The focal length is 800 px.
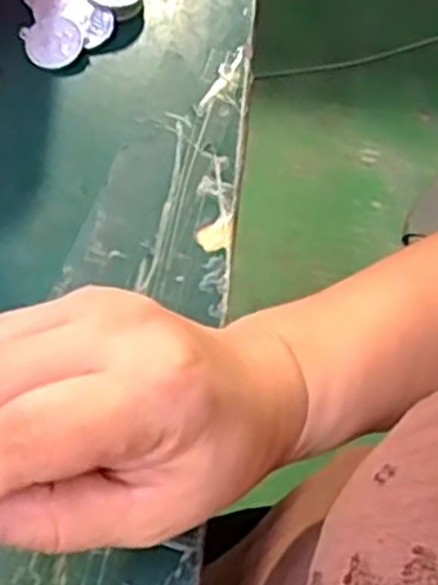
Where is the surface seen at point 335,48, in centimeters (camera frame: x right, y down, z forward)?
(24.3, -51.0, 165.3)

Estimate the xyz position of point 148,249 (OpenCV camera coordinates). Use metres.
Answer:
(-0.030, -0.019, 0.348)

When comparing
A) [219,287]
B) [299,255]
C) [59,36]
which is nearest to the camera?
[219,287]

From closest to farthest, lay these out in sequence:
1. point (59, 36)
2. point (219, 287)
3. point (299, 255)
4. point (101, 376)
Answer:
point (101, 376), point (219, 287), point (59, 36), point (299, 255)

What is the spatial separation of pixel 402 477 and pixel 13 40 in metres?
0.298

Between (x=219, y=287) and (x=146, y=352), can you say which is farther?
(x=219, y=287)

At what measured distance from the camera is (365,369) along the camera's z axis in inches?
10.76

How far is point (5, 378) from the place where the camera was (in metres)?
0.211

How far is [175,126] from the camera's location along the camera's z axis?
38.1 centimetres

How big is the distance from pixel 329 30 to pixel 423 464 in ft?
5.049

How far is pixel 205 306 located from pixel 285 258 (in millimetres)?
860

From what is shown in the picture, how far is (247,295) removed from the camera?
3.971ft

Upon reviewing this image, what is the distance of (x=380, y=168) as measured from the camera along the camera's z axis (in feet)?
4.260

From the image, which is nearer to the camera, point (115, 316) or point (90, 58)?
point (115, 316)

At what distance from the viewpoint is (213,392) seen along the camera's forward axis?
0.216 meters

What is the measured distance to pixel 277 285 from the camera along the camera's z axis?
120.4cm

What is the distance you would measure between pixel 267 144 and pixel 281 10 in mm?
436

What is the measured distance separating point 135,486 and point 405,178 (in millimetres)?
1144

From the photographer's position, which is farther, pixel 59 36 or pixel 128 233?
pixel 59 36

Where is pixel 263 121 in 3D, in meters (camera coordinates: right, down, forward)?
(0.074, -0.284, 1.324)

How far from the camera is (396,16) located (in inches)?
63.40

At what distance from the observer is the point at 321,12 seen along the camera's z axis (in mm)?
1595

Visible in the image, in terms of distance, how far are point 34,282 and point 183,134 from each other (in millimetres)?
101
